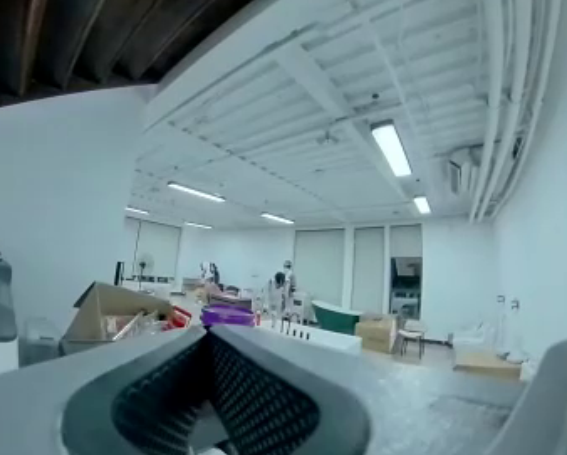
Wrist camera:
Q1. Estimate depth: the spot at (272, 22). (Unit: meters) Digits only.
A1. 1.12

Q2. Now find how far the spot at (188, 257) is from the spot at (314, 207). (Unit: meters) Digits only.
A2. 3.15

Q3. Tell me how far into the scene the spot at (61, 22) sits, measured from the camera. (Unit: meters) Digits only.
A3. 0.61

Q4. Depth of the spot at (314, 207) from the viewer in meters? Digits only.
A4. 5.44

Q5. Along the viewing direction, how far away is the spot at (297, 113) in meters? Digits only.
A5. 2.44

